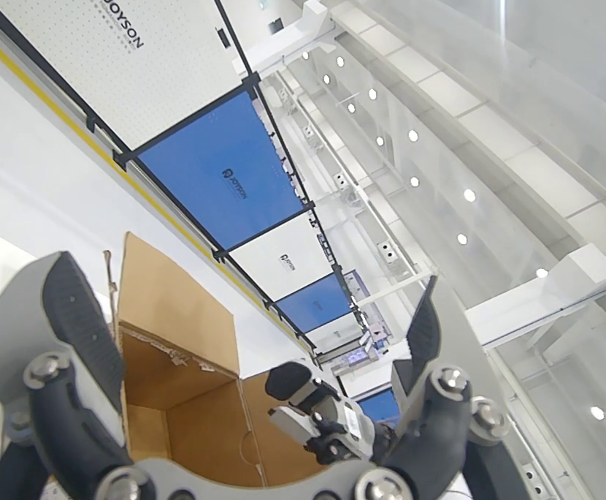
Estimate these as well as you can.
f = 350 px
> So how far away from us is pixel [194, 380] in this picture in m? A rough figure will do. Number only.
0.5
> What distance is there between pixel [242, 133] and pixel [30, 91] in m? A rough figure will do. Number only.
1.4
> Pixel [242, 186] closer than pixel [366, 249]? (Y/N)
Y
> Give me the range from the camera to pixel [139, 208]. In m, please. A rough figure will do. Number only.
2.4
